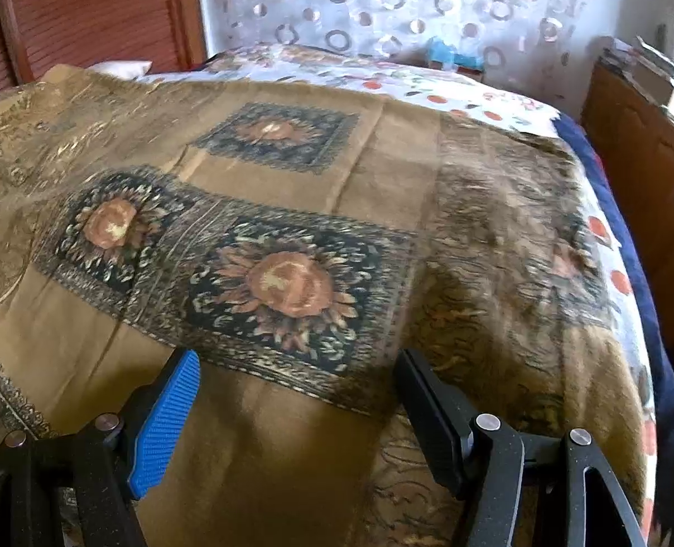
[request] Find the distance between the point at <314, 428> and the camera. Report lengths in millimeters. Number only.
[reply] 106
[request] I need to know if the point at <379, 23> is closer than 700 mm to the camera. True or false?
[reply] False.
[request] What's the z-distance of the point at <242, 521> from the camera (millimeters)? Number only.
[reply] 86
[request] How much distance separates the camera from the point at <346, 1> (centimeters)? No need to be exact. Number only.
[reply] 146
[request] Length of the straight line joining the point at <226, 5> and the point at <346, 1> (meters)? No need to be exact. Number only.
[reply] 0.75
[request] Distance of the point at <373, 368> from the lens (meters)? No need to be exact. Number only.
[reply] 0.12
